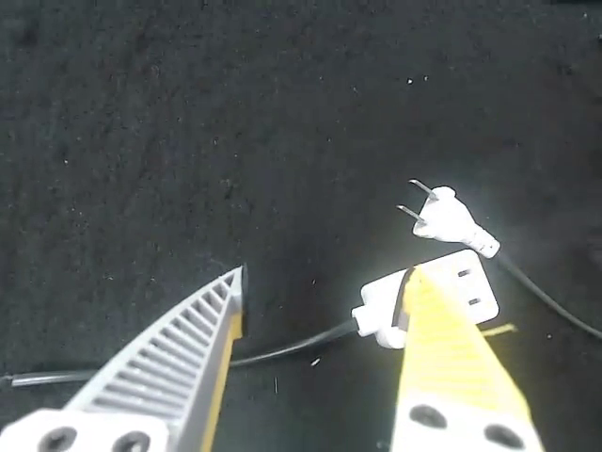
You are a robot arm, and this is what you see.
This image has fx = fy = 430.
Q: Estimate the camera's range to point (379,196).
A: Approx. 19.5cm.
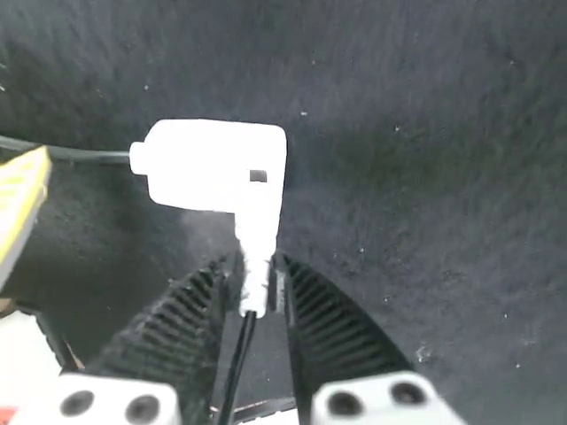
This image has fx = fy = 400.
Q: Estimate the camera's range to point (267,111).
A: Approx. 14.3cm.
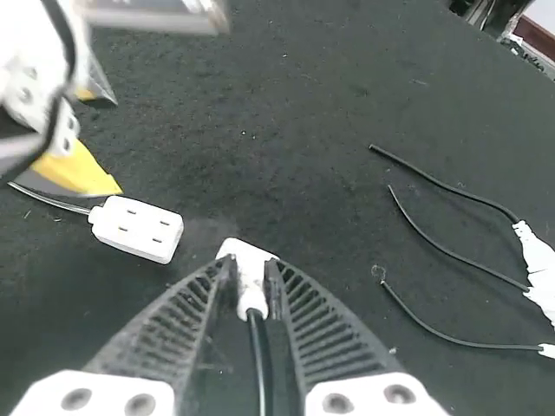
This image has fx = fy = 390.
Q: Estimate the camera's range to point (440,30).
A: Approx. 37.1cm.
